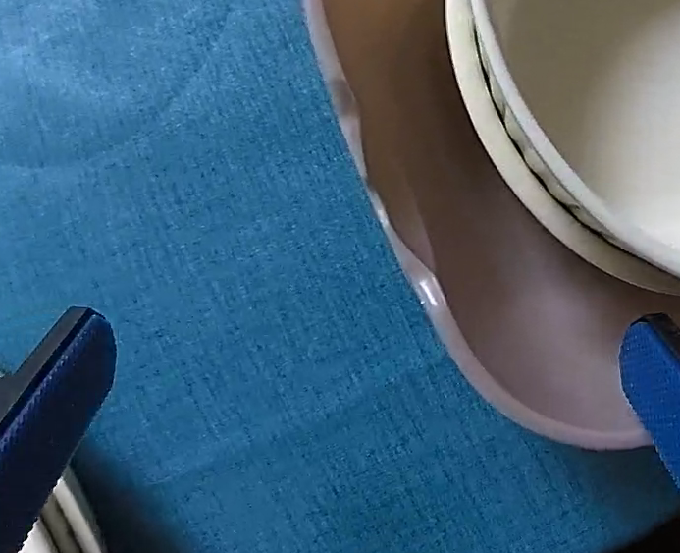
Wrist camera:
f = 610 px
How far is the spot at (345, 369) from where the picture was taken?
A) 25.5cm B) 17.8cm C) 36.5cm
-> B
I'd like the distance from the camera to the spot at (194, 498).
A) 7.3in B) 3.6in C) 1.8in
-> A
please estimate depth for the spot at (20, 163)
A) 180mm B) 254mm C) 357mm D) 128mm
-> A
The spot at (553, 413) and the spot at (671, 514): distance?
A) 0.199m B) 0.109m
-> B
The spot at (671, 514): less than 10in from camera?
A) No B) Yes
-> B
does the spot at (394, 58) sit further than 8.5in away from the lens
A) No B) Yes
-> A
